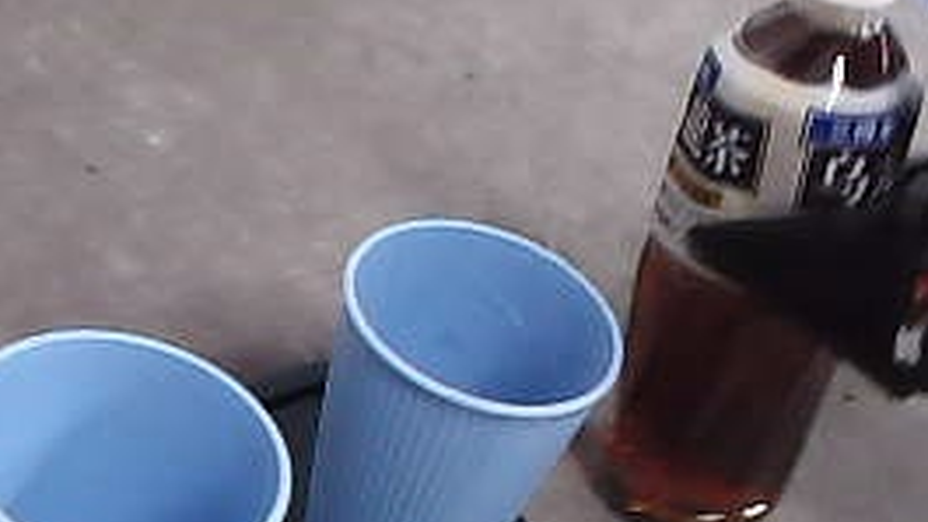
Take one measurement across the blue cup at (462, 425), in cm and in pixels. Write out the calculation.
Actual size ≈ 7.2 cm
Opposite edges: (323, 402), (568, 443)
Size in the image = √((568 − 323)² + (443 − 402)²) = 248 px
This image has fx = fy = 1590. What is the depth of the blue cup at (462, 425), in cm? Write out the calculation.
Depth = focal length × actual size / size in the image = 1590 × 7.2 / 248 = 46.2 cm
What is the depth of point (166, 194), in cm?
64.8
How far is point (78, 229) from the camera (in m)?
0.616
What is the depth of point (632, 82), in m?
0.819
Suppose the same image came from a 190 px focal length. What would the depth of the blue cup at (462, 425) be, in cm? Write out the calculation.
Depth = focal length × actual size / size in the image = 190 × 7.2 / 248 = 5.5 cm
